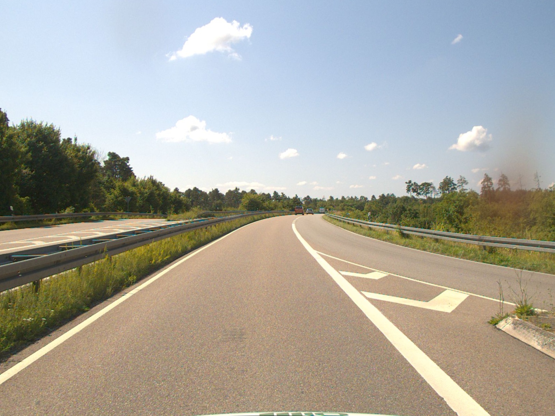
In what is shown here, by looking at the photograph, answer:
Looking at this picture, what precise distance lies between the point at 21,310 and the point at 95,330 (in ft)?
4.09

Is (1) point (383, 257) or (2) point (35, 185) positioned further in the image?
(2) point (35, 185)

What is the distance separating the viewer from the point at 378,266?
14805 millimetres

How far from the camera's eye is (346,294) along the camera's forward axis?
9864 millimetres

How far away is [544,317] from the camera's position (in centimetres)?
721

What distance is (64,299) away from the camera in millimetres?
8073

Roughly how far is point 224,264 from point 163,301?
585 centimetres

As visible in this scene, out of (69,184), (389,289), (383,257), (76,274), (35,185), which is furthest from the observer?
(69,184)

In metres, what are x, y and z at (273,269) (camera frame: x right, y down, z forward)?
(-0.11, 1.43, 13.71)

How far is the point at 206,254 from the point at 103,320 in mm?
10322

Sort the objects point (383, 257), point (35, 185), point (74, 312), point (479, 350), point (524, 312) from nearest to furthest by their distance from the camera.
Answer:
point (479, 350), point (74, 312), point (524, 312), point (383, 257), point (35, 185)

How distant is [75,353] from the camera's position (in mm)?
5694

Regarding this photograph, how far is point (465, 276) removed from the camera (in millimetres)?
13306

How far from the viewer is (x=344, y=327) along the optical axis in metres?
7.06

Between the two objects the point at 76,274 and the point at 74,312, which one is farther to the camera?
the point at 76,274

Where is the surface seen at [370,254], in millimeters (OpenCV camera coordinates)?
(3158, 1511, 18941)

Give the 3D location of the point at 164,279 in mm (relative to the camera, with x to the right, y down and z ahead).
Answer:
(-2305, 1400, 11473)

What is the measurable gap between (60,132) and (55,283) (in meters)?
48.6

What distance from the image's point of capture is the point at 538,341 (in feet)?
21.0

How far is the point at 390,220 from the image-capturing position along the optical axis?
103 ft

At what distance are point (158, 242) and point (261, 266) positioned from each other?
12.7ft

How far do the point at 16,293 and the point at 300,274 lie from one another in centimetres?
676
